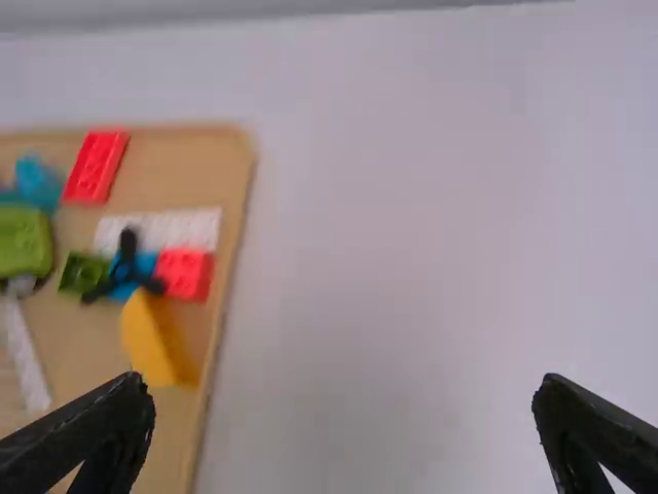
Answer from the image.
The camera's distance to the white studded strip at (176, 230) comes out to 278 mm.
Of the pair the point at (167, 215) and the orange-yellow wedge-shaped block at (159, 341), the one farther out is the point at (167, 215).
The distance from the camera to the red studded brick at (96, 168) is 306 mm.
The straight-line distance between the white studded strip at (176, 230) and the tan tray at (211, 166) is 58 mm.
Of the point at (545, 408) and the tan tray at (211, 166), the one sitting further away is the tan tray at (211, 166).
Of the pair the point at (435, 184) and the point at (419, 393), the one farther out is the point at (435, 184).
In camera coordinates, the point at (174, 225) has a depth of 280 mm.
